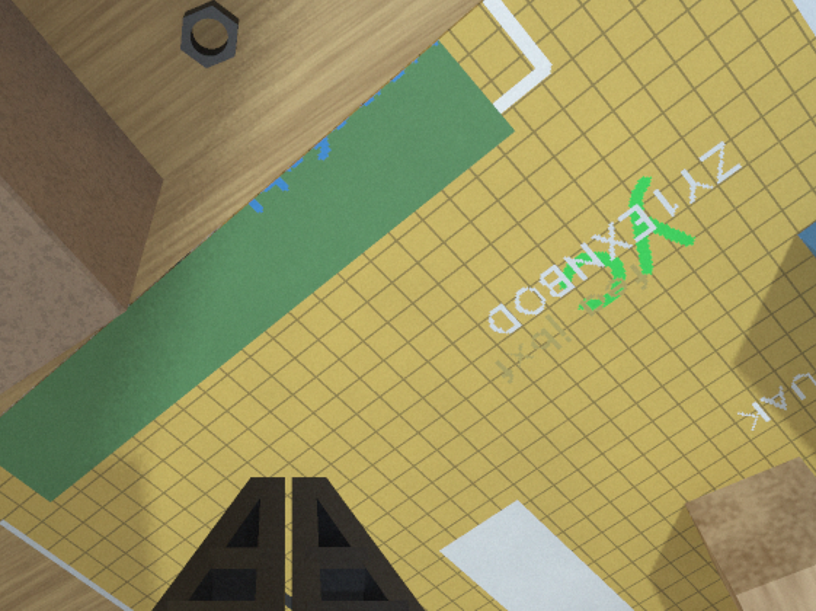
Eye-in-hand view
(1) I'd like to know the vertical offset, gripper frame, from my fingers' line to the block at <787, 544>.
[1] 11.5 cm up
[2] 11.5 cm down
Solution: 2
(2) What is the projected distance from the fingertips to the nut along the approach direction?
[1] 12.5 cm
[2] 7.7 cm
Solution: 1
(3) Which is in closer range of the fingertips, the point at <322, 277> or the point at <774, 266>?
[1] the point at <322, 277>
[2] the point at <774, 266>
Solution: 1
(4) Could you tell me the side and height adjustment to line the gripper up with the nut?
[1] 2.1 cm to the left and 2.0 cm up
[2] 2.1 cm to the left and 2.0 cm down
[3] 2.1 cm to the right and 2.0 cm up
[4] 2.1 cm to the right and 2.0 cm down
Solution: 1
(5) How far does the camera sit from the block at <787, 544>?
[1] 26.3 cm
[2] 13.1 cm
Solution: 1
